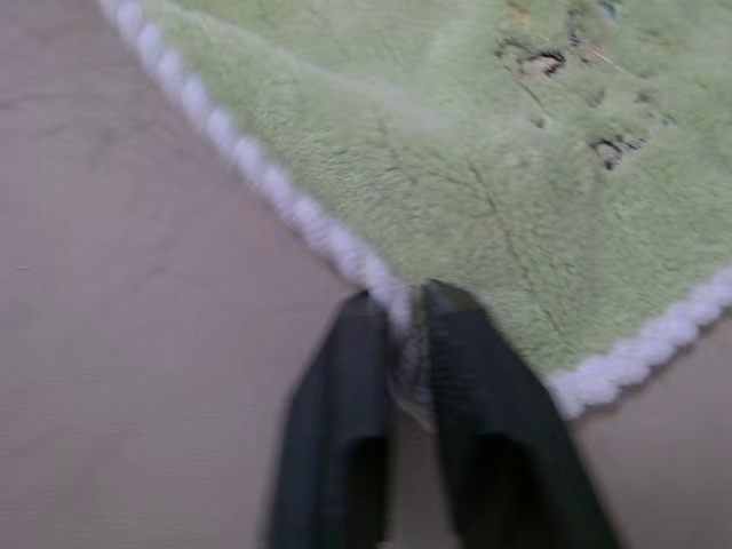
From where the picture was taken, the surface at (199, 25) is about 0.11 meters away.
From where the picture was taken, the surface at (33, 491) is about 0.09 meters away.
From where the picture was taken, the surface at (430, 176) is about 0.11 meters away.
